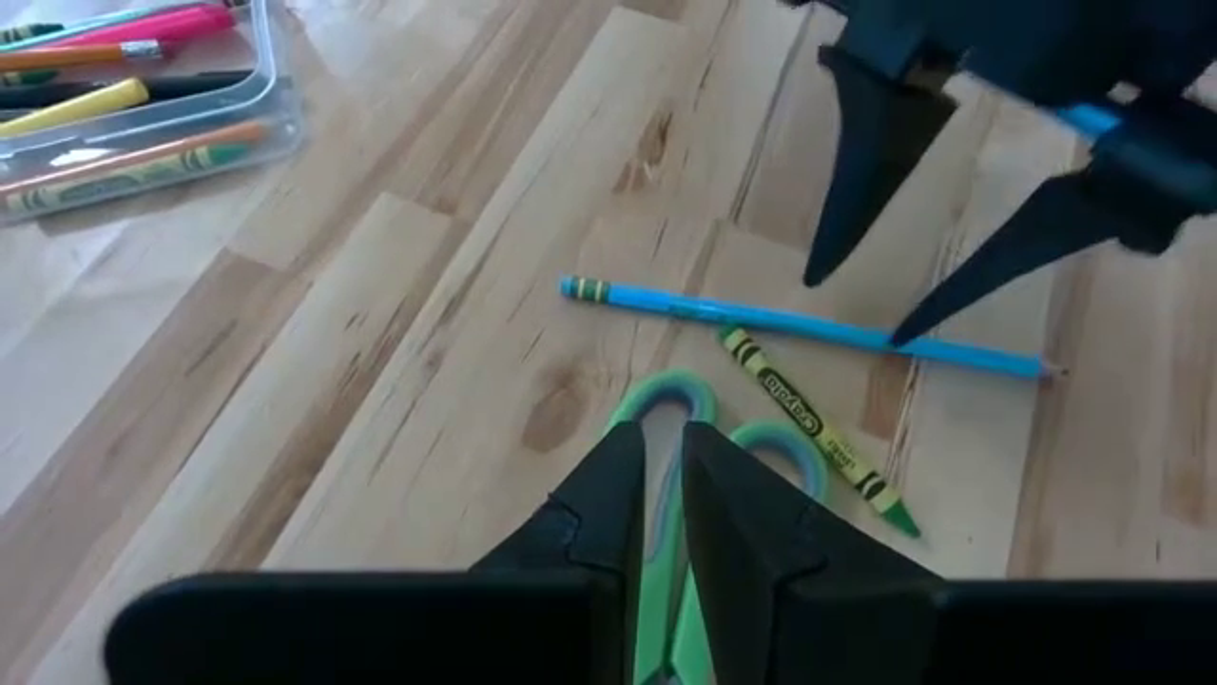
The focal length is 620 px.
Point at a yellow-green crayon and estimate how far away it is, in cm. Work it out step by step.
Position in the image: (742, 345)
Endpoints: (723, 329), (918, 535)
Apparent size = sqrt((918 - 723)^2 + (535 - 329)^2) = 284 px
Actual size: about 9.3 cm
Distance = focal length * actual size / apparent size = 620 * 9.3 / 284 = 20.3 cm
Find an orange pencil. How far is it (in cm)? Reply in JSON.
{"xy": [44, 58], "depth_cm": 27.4}
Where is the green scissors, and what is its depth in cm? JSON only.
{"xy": [674, 644], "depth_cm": 18.0}
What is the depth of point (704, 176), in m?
0.260
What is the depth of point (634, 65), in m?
0.288
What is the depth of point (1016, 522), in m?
0.201
